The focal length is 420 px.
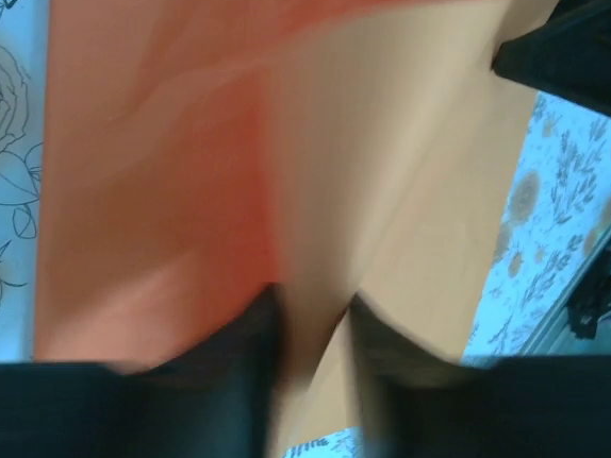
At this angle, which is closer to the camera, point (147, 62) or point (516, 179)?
point (147, 62)

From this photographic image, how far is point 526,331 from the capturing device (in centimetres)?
37.4

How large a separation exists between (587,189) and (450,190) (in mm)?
211

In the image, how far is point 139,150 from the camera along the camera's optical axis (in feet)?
0.462

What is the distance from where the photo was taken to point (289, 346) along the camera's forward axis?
13.0 centimetres

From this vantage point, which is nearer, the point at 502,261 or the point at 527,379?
the point at 527,379

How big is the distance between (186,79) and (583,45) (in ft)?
0.487

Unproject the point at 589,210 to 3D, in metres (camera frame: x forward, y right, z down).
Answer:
(0.388, 0.267, -0.017)

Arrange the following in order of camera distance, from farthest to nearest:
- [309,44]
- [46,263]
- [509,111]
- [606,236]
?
[606,236], [509,111], [309,44], [46,263]

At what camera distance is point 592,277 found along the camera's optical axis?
0.428m

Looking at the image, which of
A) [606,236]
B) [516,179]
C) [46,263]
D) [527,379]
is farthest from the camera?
[606,236]

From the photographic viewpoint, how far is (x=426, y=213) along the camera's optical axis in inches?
9.29

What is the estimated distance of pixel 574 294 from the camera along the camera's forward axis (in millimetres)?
418

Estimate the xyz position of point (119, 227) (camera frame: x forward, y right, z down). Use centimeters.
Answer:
(14.3, -6.4, 0.0)

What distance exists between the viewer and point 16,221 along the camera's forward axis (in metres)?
0.127

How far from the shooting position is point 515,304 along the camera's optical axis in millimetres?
347

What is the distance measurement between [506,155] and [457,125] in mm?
69

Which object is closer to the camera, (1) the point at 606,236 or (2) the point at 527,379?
(2) the point at 527,379

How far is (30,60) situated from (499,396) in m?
0.142

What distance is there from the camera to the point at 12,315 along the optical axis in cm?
13.2

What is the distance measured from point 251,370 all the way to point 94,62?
0.348 feet

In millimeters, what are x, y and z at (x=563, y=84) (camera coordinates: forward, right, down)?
(167, 104, -58)

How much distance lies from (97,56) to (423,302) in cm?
21.5
